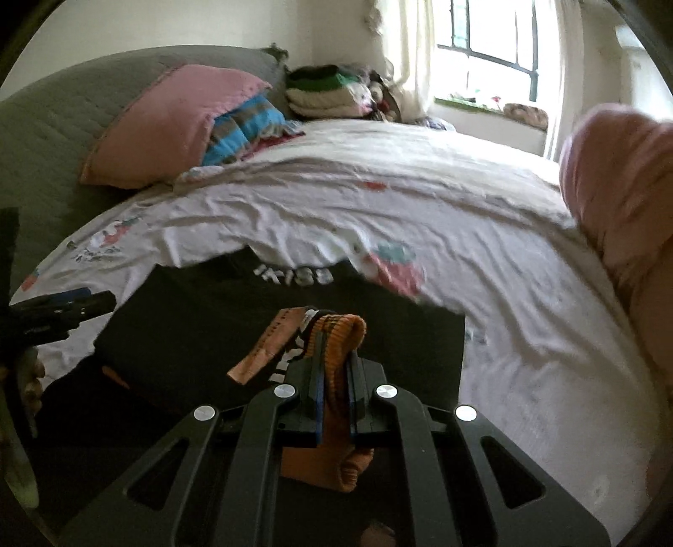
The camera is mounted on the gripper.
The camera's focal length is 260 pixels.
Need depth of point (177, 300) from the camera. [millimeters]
About 266 millimeters
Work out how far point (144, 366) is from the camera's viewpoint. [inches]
About 7.2 inches
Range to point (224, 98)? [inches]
About 24.3 inches
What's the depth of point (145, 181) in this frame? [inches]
About 21.4 inches
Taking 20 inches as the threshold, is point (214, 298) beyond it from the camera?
No
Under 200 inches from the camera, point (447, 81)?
Yes
